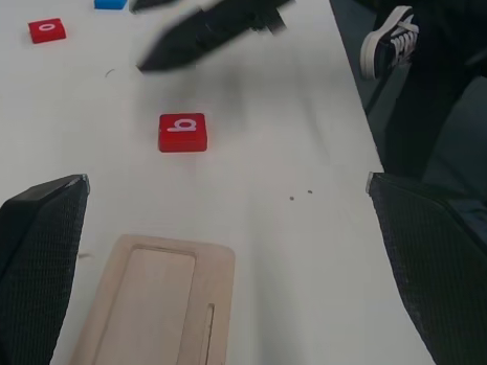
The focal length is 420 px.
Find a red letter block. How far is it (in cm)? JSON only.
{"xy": [182, 133], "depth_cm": 26.6}
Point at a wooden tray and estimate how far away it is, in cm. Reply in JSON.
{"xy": [155, 332], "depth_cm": 17.1}
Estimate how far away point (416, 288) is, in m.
0.08
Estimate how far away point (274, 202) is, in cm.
23.1
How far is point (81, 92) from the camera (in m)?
0.32
